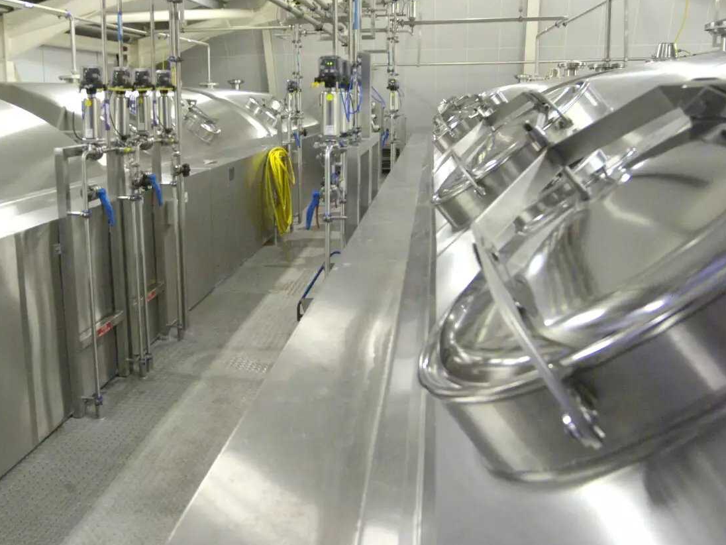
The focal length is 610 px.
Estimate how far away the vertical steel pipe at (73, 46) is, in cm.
363.5
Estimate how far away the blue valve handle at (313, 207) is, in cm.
314.5
